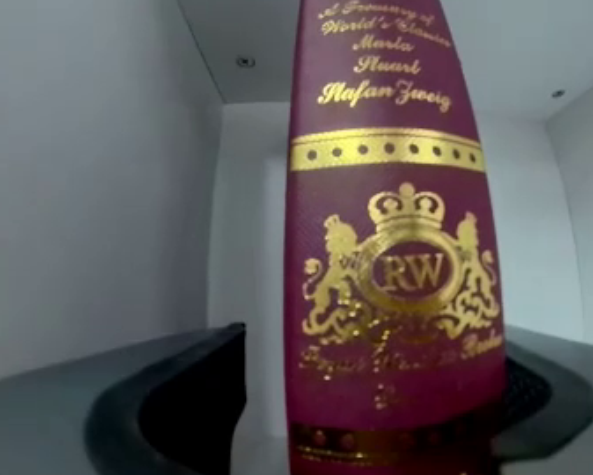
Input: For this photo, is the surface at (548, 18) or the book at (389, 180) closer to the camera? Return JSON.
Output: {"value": "book at (389, 180)"}
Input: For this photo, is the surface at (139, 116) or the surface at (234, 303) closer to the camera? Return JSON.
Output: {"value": "surface at (139, 116)"}
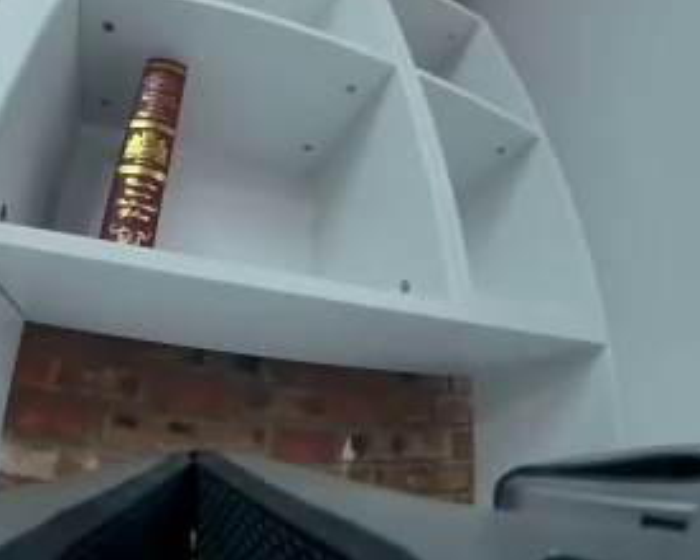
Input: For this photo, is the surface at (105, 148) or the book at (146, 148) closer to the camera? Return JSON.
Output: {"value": "book at (146, 148)"}
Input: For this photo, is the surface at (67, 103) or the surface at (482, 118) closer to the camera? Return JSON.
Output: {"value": "surface at (67, 103)"}
